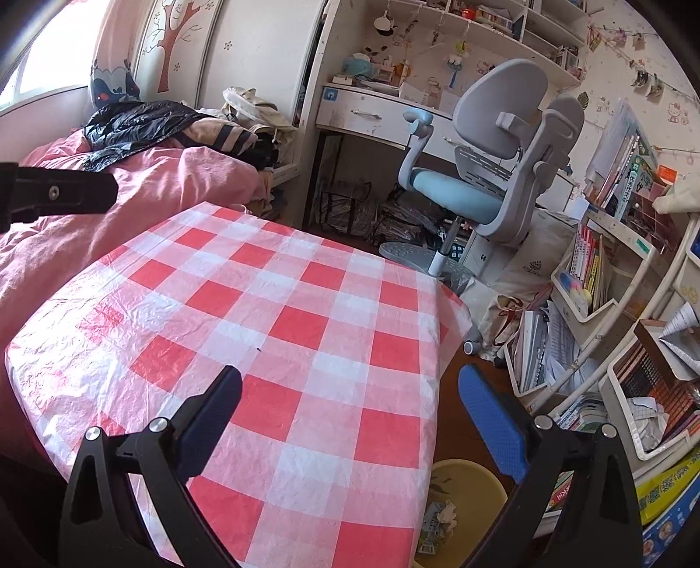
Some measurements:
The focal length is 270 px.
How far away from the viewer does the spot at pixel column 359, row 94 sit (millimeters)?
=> 868 mm
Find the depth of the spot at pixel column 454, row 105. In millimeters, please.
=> 1121 mm
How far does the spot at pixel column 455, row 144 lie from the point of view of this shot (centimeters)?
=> 90.4 cm
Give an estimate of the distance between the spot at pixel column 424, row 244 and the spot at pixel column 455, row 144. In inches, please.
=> 24.6 in
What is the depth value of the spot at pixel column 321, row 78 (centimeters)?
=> 82.0 cm
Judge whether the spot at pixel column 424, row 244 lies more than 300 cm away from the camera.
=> nope
